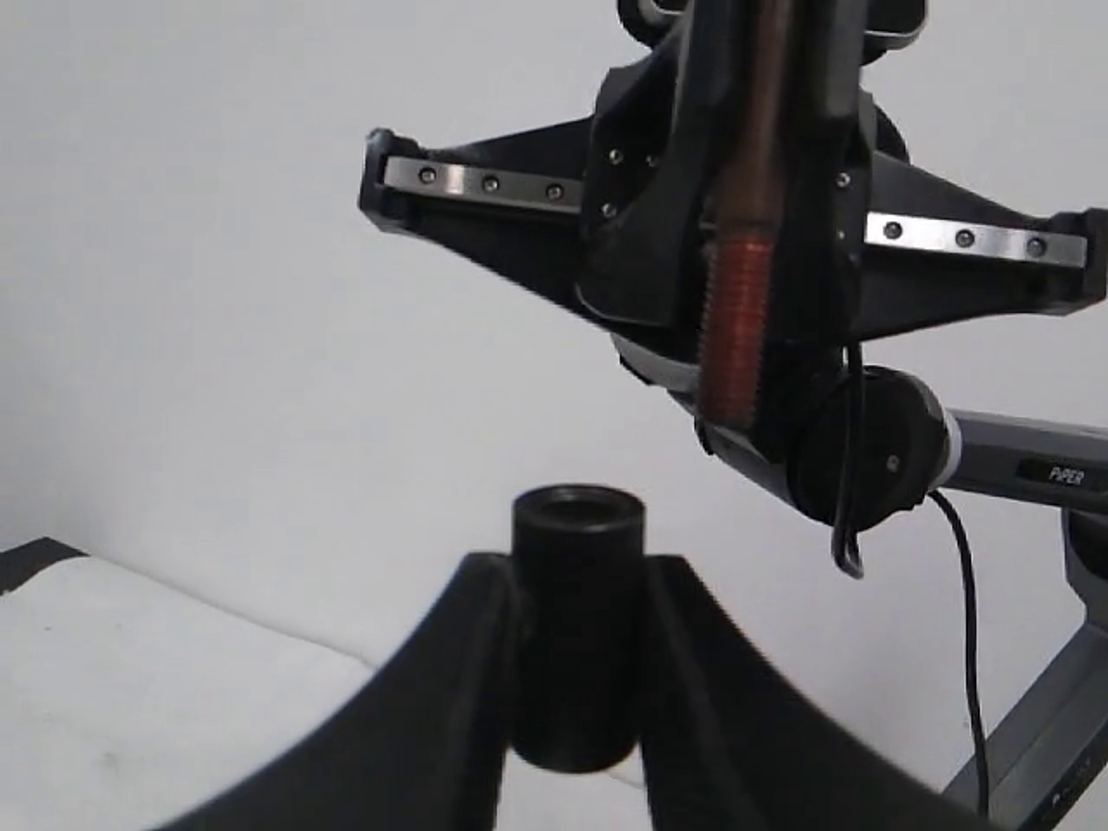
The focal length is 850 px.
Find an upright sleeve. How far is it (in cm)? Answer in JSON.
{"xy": [579, 641], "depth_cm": 10.4}
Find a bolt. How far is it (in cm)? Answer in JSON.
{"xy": [736, 310], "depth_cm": 12.5}
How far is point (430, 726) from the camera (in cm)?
7.5
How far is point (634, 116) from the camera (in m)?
0.179
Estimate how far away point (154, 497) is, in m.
0.780
